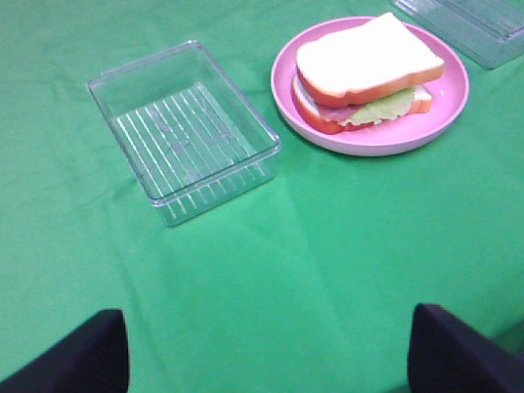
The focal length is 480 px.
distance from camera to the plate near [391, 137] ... 507 mm.
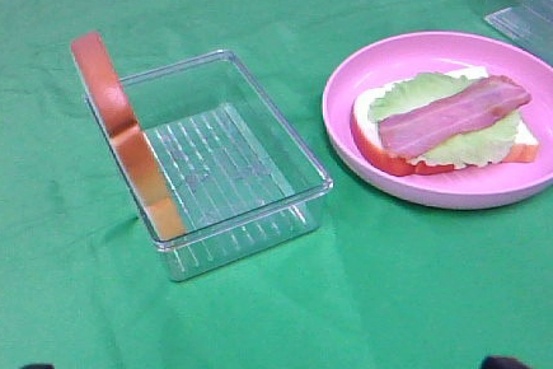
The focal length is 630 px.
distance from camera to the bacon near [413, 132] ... 494 mm.
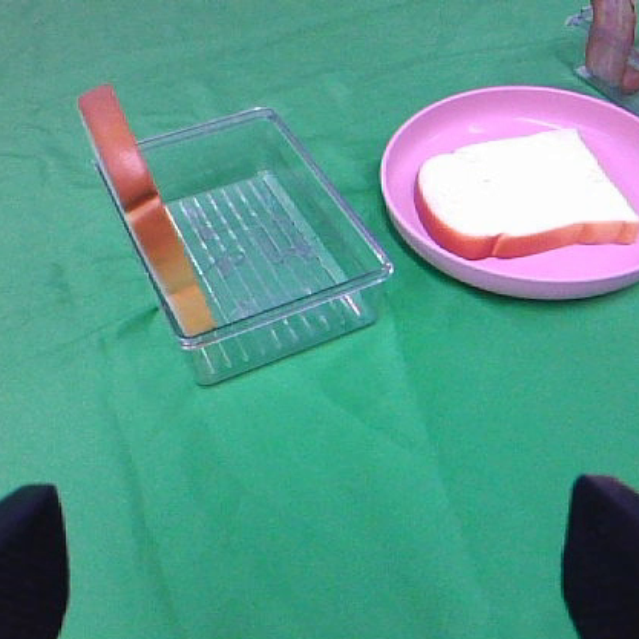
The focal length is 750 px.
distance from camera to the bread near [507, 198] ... 511 mm.
